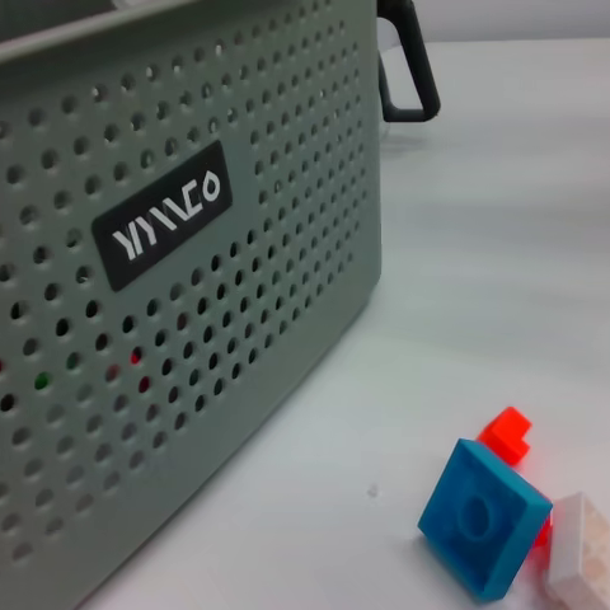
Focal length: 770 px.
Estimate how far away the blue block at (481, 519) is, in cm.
22.0
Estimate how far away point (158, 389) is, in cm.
23.2
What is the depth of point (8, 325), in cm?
18.5
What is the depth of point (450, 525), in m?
0.229
